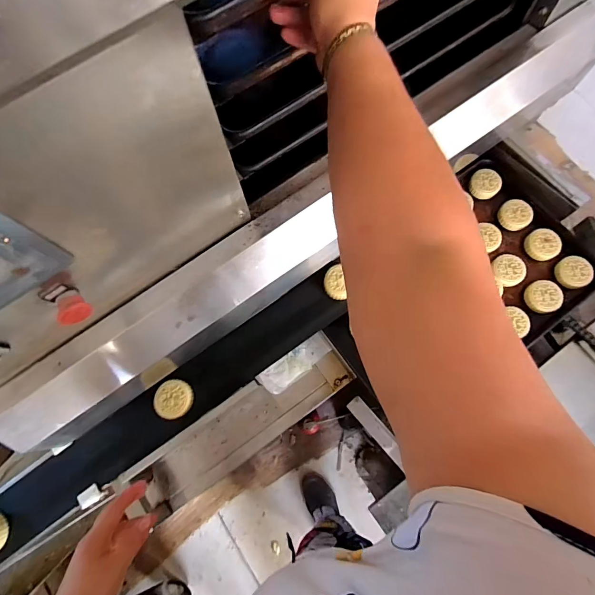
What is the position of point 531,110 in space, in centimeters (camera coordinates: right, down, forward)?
(52.3, -41.7, 79.3)

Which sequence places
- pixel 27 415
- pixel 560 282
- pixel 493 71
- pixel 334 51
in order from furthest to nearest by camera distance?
1. pixel 560 282
2. pixel 493 71
3. pixel 27 415
4. pixel 334 51

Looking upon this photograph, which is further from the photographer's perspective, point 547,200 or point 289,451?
point 289,451

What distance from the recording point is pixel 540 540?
157 mm

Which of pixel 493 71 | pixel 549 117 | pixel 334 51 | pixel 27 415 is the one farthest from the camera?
pixel 549 117

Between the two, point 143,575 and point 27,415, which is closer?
point 27,415

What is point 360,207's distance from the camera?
291mm

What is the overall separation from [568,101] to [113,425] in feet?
7.113

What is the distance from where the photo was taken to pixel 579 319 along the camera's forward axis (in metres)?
0.822

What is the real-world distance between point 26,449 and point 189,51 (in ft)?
1.866

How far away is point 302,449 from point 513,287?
93.6 centimetres

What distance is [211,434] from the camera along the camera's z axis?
776 mm

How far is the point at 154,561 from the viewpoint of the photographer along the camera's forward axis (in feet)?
4.068

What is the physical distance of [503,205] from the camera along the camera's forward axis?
34.13 inches

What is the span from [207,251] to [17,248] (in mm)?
247

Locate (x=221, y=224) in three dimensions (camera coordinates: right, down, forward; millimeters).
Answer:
(-117, -111, 543)

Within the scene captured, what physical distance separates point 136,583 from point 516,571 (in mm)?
1506

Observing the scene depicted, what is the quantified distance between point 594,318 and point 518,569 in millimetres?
874

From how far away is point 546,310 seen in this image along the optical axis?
77.8 cm

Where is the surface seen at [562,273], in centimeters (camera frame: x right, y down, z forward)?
(59.9, -5.3, 80.3)

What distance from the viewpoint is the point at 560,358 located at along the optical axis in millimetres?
795

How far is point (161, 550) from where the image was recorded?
1.242m

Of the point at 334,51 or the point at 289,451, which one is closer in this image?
the point at 334,51
